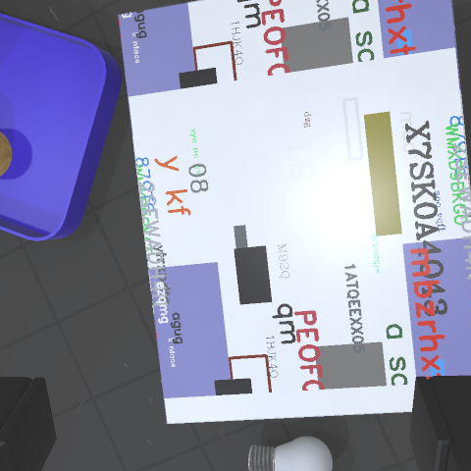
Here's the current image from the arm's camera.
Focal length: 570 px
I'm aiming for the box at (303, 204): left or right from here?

It's right for the box.

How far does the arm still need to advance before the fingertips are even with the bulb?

Roughly 18.0 centimeters.

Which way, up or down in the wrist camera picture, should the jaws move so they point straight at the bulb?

Camera frame says down.

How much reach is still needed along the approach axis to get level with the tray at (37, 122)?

About 30.0 centimeters.

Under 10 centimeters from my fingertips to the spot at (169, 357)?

no

